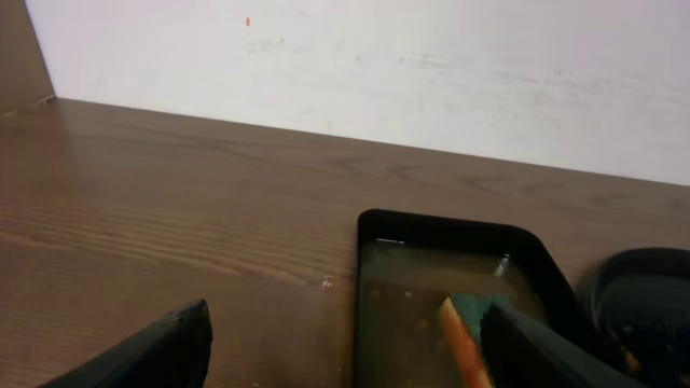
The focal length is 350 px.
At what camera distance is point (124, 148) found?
490 millimetres

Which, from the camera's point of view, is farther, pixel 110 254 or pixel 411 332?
pixel 110 254

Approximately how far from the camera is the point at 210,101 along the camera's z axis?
0.596m

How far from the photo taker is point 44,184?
0.398 metres

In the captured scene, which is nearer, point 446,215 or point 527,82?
point 446,215

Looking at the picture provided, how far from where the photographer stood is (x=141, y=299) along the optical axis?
0.930 feet

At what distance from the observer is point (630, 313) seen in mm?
329

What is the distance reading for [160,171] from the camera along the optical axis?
0.449 metres

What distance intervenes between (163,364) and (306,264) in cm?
26.8

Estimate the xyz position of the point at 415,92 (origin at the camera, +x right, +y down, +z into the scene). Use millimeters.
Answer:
(109, -165, 560)

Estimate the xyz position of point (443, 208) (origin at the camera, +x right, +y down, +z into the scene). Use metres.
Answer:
(0.125, 0.017, 0.456)

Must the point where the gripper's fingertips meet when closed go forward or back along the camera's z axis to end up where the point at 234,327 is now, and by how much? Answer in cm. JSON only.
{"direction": "forward", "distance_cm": 17.7}

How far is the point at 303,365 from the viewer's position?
25.2 centimetres

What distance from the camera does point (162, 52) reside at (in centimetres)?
55.8

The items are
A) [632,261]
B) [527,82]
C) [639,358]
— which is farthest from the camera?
[527,82]

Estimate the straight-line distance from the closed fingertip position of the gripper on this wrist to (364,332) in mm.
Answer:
198

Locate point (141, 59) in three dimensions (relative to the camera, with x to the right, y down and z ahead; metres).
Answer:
(-0.337, -0.221, 0.567)

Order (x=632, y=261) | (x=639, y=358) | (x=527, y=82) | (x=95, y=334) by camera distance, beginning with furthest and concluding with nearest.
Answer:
(x=527, y=82) > (x=632, y=261) > (x=639, y=358) > (x=95, y=334)

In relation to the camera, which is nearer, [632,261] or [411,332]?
[411,332]

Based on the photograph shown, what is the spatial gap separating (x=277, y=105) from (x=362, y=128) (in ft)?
0.489

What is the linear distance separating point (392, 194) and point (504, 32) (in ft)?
0.953

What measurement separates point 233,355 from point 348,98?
0.430 meters

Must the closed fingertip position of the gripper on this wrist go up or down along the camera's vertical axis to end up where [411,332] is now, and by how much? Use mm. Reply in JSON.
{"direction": "down", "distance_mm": 78}

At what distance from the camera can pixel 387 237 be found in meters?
0.369

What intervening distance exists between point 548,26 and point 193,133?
555 mm

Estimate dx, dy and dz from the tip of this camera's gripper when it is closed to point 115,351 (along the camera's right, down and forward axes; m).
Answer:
(-0.042, -0.005, -0.031)

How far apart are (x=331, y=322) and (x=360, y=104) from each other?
1.273ft
